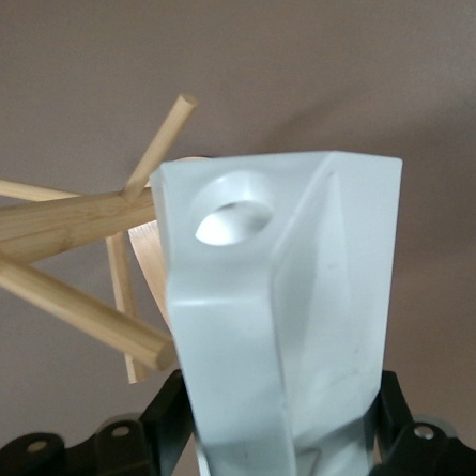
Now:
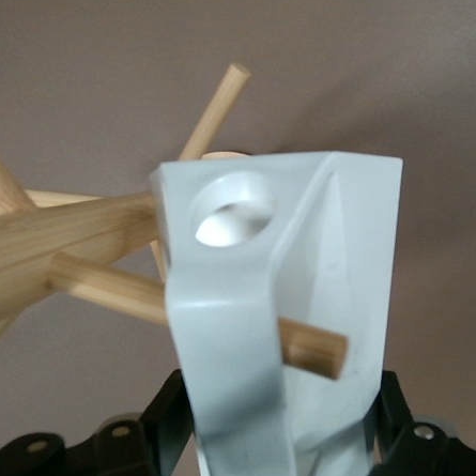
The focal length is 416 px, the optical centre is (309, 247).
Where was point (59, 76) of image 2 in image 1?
[58, 75]
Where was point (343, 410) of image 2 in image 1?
moved
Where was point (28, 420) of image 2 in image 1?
[4, 385]
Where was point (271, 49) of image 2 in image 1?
[252, 67]
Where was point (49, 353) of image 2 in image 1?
[29, 325]
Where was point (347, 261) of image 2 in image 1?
moved
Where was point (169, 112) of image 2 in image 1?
[155, 117]
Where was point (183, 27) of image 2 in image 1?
[174, 40]
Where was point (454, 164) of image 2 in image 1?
[414, 187]
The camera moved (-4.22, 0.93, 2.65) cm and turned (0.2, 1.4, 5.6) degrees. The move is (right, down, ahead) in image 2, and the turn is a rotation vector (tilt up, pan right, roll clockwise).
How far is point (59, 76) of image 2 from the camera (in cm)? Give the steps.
Match in image 1: (58, 75)
Lens distortion: small
With the camera's turn undone = (58, 75) rotated by (-0.2, -1.4, -5.6) degrees = (28, 100)
Parallax in x = 28 - 59 = -31 px
Pixels from centre = 28 - 309 = -281 px
Depth = (focal length * move right - pixels from centre * move ahead) / parallax = (416 * (-4.22) - (-281) * 2.65) / (-31) = (-1755.52 - (-744.65)) / (-31) = -1010.87 / (-31) = 32.6 cm
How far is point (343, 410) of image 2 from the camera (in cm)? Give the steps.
Match in image 1: it moved, so can't triangulate
Depth by eye ~ 13.4 cm
